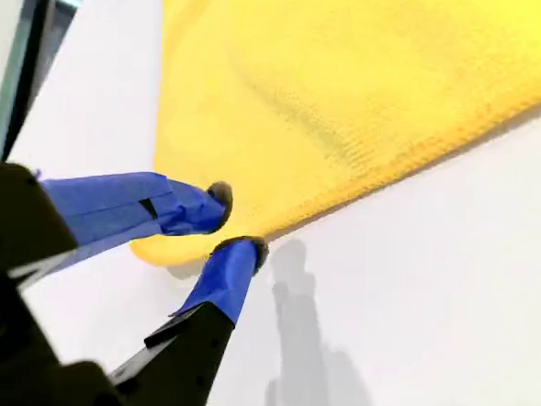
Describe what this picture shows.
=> A black gripper with blue-wrapped fingers is at the corner of a yellow cloth lying on a white surface.
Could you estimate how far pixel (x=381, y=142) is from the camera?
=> Roughly 12.8 centimetres from the viewpoint.
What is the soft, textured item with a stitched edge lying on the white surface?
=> A yellow cloth
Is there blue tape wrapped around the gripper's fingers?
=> Yes, there is
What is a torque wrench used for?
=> It is used to tighten a bolt or nut to a specific torque.
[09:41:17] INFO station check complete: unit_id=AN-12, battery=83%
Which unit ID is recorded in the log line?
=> The unit ID recorded is AN-12.
